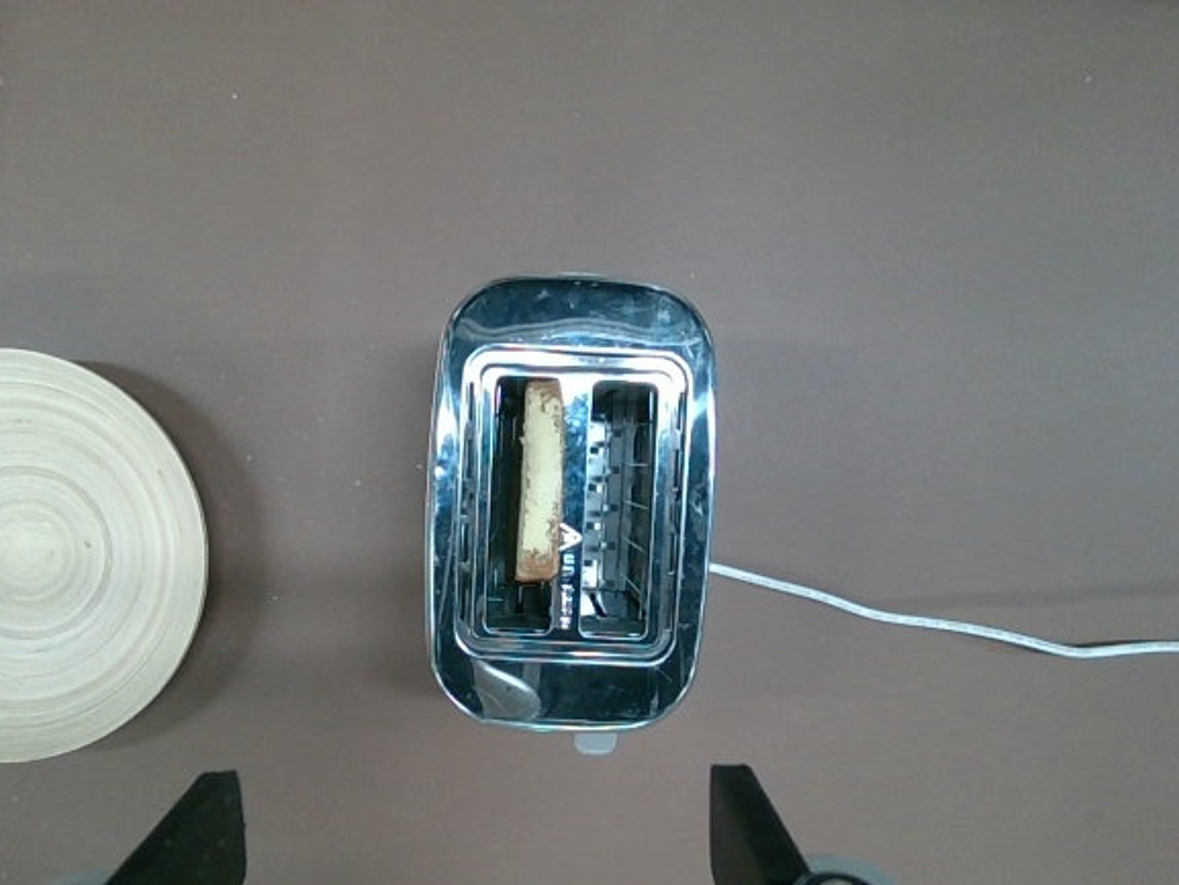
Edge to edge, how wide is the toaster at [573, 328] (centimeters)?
15.4 centimeters
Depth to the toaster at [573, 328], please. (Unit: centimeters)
42.1 centimeters
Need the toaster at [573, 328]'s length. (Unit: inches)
9.7 inches
